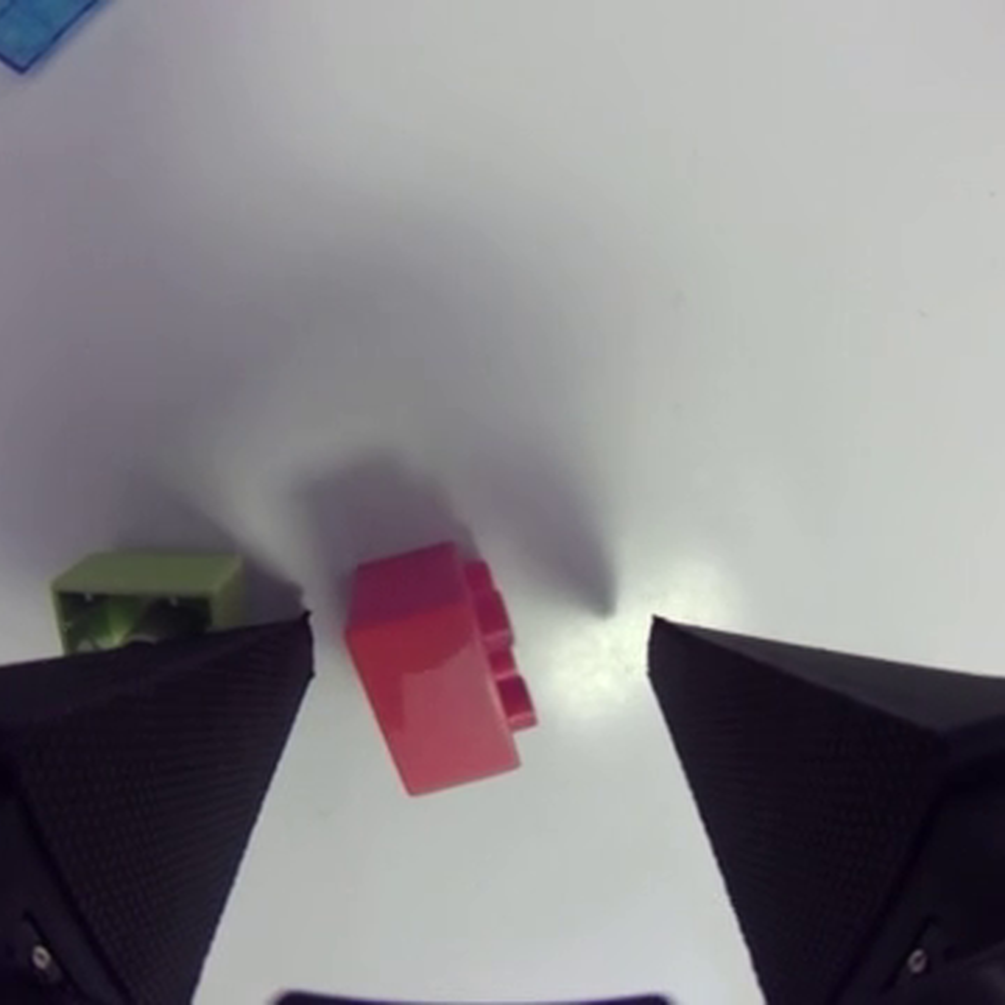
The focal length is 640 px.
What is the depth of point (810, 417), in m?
0.125
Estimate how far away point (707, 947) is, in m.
0.153
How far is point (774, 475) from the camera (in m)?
0.126
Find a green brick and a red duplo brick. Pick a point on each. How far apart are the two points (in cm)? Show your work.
Green brick: at (146, 593), depth ≈ 9.2 cm
Red duplo brick: at (439, 665), depth ≈ 8.8 cm
Gap across the image ≈ 5.0 cm
Depth gap = 9.2 - 8.8 = 0.4 cm
Total distance = √(gap across the image² + depth gap²) = √(5.0² + 0.4²) = 5.0 cm
